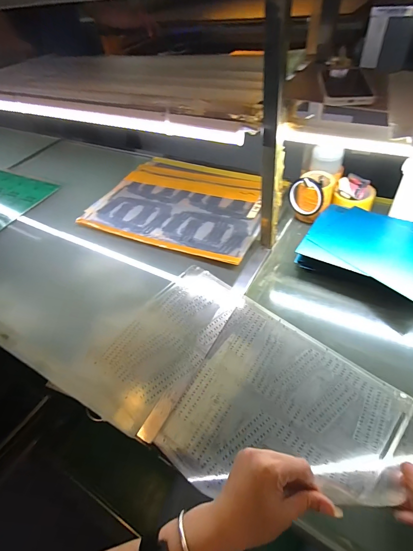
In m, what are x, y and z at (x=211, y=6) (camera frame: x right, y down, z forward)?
(0.026, -1.468, 1.668)

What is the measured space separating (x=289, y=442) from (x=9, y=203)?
1134 mm

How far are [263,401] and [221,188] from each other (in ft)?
2.086

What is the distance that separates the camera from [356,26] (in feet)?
4.207

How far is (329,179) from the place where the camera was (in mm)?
740

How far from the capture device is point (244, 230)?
78.3cm

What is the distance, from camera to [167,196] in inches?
36.15

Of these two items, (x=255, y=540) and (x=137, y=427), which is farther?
(x=137, y=427)

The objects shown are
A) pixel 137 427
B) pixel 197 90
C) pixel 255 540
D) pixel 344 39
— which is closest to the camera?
pixel 255 540

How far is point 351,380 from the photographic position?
1.667 ft

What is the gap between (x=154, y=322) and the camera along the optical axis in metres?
0.624

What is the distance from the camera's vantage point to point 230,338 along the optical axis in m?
0.587

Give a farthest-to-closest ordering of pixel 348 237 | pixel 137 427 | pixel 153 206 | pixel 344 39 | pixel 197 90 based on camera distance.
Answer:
pixel 197 90, pixel 344 39, pixel 153 206, pixel 348 237, pixel 137 427

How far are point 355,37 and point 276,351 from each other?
1.464 meters

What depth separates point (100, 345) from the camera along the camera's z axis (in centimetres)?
60.4

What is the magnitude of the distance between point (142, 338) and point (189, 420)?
0.604ft

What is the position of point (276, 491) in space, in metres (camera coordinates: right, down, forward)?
(0.070, 0.217, 0.307)

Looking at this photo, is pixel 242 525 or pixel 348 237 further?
pixel 348 237

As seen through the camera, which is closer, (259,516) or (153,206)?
(259,516)

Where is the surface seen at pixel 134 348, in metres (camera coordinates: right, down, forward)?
(-0.138, 0.141, 0.589)

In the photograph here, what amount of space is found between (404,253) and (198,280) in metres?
0.440

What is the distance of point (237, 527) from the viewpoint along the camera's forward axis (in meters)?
0.302

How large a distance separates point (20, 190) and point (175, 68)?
1.383 metres
